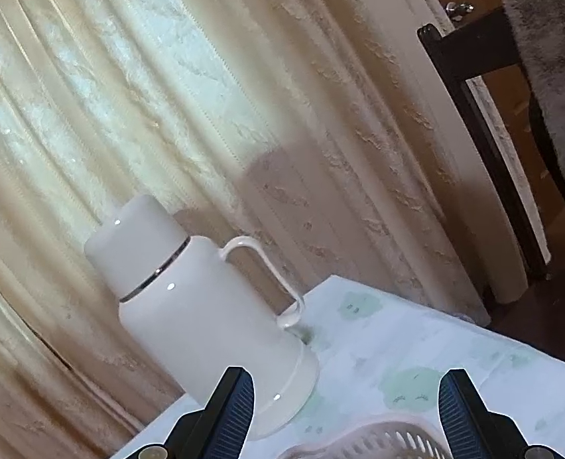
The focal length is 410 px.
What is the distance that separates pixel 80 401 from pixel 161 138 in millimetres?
625

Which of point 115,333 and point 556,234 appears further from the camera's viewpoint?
point 556,234

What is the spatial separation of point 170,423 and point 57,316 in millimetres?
440

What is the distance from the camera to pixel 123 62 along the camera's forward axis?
0.778 metres

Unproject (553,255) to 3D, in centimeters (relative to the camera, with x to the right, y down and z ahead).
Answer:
(97.1, 7.7, 123.8)

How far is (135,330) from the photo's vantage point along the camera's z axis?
0.341 m

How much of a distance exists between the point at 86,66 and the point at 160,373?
723 millimetres

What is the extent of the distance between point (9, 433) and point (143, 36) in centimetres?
101.3

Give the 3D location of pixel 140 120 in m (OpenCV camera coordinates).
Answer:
(-0.321, -0.246, 0.856)

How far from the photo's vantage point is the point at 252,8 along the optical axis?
34.25 inches

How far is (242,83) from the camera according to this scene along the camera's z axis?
926 millimetres

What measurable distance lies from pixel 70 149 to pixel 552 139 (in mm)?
887

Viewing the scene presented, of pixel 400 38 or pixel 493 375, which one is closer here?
pixel 493 375

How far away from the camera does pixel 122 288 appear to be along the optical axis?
1.098 ft

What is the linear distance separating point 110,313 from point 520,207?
889 mm

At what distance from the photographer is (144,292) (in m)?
0.329

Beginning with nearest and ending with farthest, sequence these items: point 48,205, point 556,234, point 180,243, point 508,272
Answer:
1. point 180,243
2. point 48,205
3. point 508,272
4. point 556,234

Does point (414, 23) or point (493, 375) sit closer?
point (493, 375)

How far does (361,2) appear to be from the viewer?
90.7 centimetres

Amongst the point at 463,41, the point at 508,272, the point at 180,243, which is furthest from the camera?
the point at 508,272

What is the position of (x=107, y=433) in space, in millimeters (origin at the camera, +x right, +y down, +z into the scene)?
(-437, 467, 826)

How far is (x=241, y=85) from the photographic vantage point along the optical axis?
3.034 feet

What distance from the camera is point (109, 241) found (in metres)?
0.323
